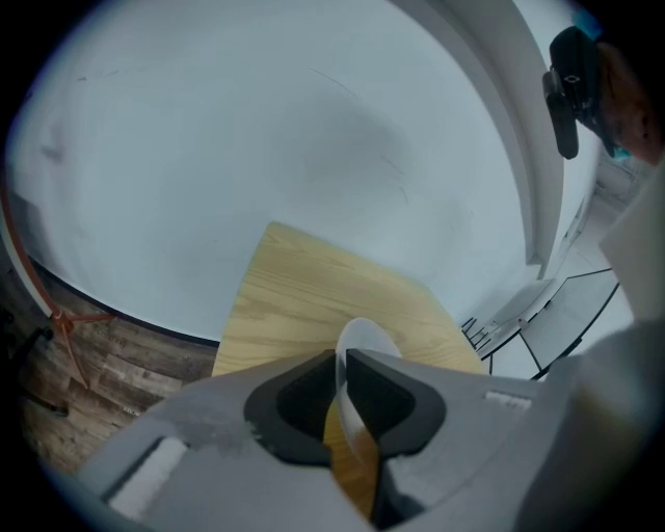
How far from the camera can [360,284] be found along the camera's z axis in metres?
0.317

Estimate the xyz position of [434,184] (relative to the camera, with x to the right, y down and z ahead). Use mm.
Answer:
(261, -218, 342)

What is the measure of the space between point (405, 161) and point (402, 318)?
346mm

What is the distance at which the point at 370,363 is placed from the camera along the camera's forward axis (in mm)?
81

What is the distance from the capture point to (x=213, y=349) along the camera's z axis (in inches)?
23.82

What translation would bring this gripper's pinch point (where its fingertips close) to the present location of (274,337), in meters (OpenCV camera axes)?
(-0.072, 0.021, 0.044)

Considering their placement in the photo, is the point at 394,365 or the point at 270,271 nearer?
the point at 394,365

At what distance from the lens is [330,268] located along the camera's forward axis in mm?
307

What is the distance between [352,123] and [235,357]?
0.397 metres

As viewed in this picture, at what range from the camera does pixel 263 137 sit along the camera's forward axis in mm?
223

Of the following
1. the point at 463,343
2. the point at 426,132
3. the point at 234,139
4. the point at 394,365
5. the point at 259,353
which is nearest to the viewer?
the point at 394,365

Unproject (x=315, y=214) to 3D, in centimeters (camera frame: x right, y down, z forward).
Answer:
(-4.4, -12.0, 34.1)

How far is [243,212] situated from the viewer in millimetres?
300

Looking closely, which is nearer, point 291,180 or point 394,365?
point 394,365

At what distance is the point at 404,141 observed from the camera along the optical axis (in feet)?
0.882

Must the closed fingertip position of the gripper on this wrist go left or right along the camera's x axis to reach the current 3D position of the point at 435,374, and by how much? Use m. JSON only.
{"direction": "right", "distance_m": 0.039}

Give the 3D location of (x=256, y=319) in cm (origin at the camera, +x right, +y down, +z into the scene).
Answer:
(-8.6, 5.7, 15.6)

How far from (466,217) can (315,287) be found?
54.6 cm

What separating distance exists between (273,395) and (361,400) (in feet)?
0.204

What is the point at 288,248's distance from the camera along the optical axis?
0.931 feet

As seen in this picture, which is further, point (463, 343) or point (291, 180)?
point (463, 343)

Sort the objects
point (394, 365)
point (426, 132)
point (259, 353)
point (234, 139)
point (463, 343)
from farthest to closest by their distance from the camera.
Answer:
1. point (463, 343)
2. point (426, 132)
3. point (234, 139)
4. point (259, 353)
5. point (394, 365)

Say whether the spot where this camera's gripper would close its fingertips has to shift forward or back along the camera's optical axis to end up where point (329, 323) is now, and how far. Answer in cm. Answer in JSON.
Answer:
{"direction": "forward", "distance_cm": 9.5}

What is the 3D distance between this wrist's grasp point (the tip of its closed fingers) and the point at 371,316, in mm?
158

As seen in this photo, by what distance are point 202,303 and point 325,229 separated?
46.2 cm

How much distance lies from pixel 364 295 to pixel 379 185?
0.248 metres

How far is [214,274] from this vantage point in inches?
14.54
